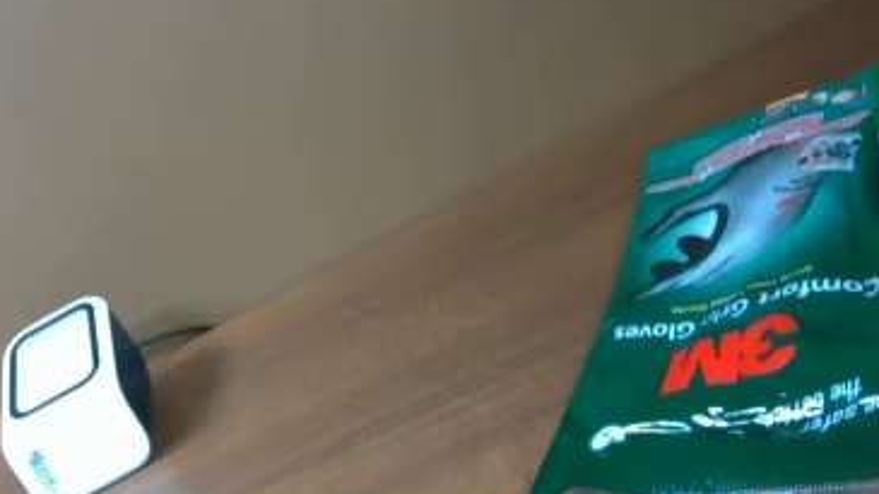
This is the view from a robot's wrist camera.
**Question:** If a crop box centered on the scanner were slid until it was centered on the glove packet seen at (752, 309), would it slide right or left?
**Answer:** right

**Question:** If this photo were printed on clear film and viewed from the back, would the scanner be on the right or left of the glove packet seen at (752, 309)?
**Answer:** right

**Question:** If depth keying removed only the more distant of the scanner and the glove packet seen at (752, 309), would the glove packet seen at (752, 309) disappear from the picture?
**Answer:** no

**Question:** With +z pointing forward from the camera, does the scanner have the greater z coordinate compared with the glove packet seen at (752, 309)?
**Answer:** yes

